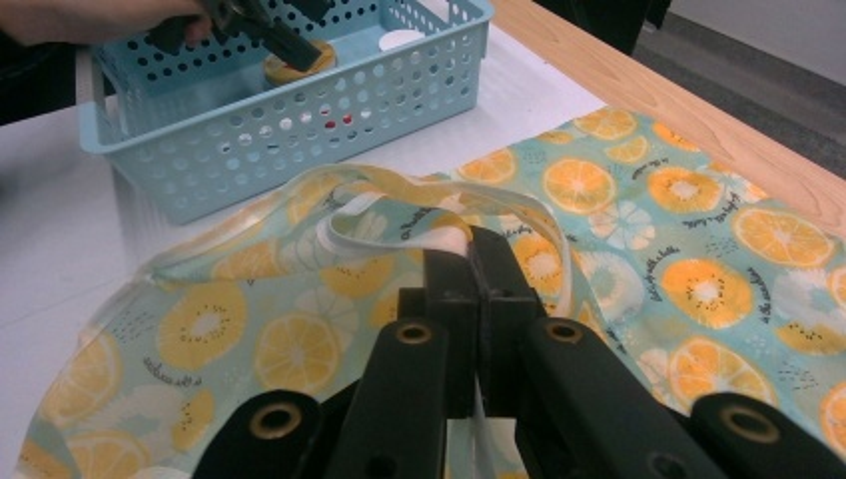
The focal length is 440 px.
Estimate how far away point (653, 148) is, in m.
0.325
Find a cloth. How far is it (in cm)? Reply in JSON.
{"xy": [665, 254], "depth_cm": 27.2}
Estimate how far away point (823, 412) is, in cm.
21.1
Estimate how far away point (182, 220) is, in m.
0.320
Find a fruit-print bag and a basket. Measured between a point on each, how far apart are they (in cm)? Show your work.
Fruit-print bag: at (250, 314), depth ≈ 25.9 cm
Basket: at (206, 136), depth ≈ 28.0 cm
Gap in the image plane ≈ 11.7 cm
Depth gap = 28.0 - 25.9 = 2.1 cm
Distance = √(gap in the image plane² + depth gap²) = √(11.7² + 2.1²) = 11.9 cm
